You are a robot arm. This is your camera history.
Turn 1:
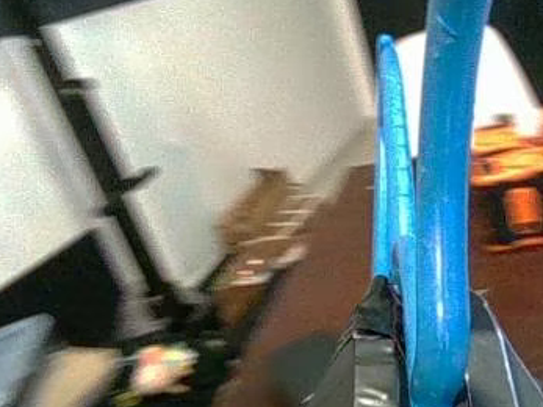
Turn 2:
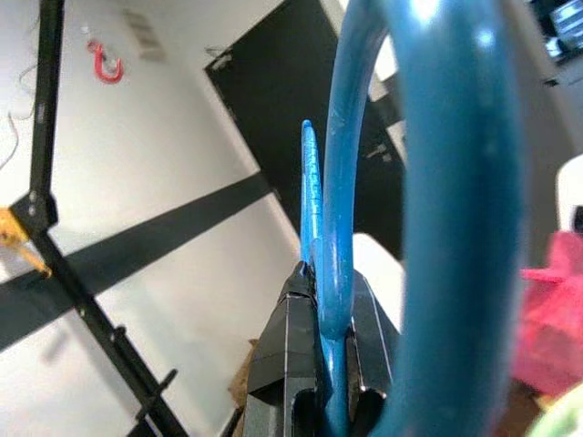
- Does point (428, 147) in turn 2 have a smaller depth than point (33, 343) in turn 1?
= yes
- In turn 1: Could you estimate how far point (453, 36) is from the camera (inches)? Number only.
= 2.7
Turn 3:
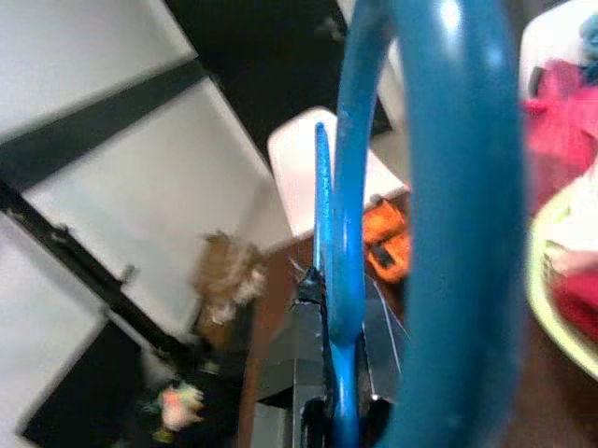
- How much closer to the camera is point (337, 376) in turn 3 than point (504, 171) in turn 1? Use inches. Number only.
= 20.1
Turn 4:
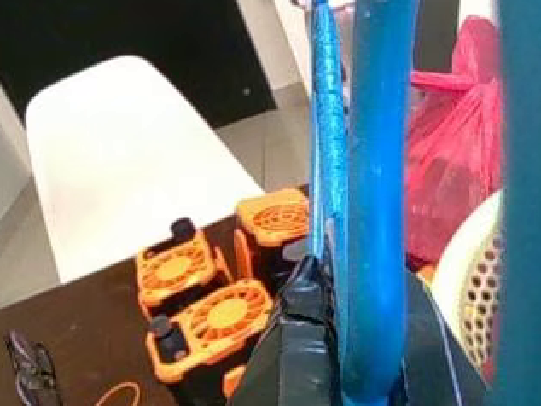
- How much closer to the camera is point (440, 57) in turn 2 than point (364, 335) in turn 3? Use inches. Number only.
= 1.4
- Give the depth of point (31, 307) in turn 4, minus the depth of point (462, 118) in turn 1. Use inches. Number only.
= 25.7
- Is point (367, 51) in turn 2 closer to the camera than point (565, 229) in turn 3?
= yes
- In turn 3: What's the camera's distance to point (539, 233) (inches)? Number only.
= 13.3
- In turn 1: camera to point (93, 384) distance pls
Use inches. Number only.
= 25.3
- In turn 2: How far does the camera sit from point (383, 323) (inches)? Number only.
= 2.9
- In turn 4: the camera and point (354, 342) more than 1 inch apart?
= yes
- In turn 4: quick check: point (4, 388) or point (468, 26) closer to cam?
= point (468, 26)
